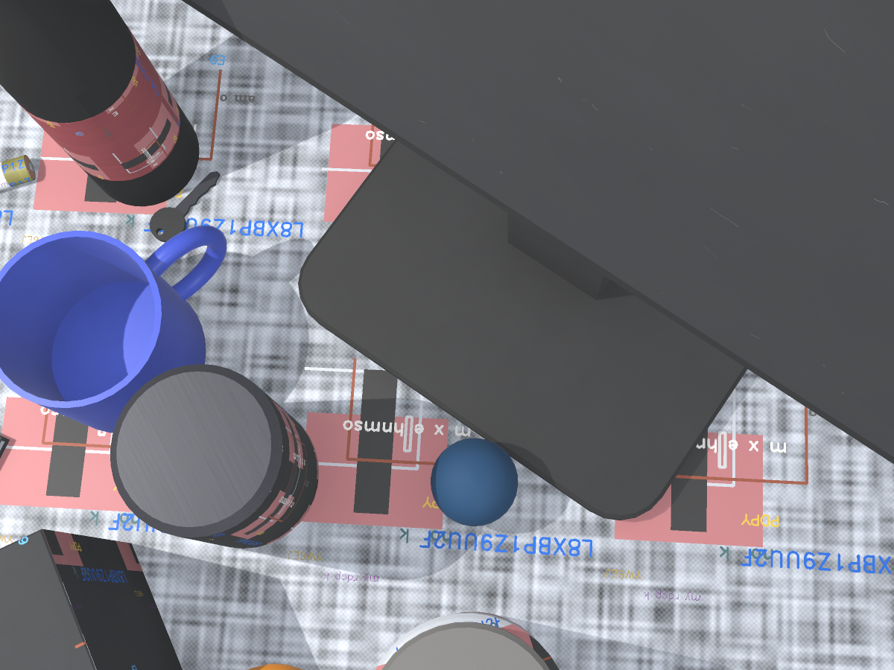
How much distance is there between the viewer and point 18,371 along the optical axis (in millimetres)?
568

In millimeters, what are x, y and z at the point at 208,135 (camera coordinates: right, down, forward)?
(-130, -109, 651)

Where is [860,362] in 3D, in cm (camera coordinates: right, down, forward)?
(14.7, 1.0, 42.4)

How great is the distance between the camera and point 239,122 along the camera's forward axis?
652 mm

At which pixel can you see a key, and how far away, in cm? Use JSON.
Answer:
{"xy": [176, 215], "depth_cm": 63.8}

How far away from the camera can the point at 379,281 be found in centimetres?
61.8

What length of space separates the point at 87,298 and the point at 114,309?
0.016 metres

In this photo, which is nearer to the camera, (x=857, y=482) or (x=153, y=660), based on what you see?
(x=153, y=660)

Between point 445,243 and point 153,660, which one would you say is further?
point 445,243

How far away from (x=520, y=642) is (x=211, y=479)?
5.69 inches

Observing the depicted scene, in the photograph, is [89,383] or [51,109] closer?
[51,109]

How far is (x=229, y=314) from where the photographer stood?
2.061ft

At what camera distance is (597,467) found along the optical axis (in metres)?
0.592

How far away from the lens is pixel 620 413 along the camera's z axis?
59.7 centimetres

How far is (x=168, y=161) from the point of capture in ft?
2.003

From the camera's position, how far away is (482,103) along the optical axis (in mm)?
435

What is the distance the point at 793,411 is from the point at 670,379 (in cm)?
6.5

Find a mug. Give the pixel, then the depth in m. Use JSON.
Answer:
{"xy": [99, 319], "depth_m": 0.627}

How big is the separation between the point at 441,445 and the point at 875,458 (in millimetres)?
218
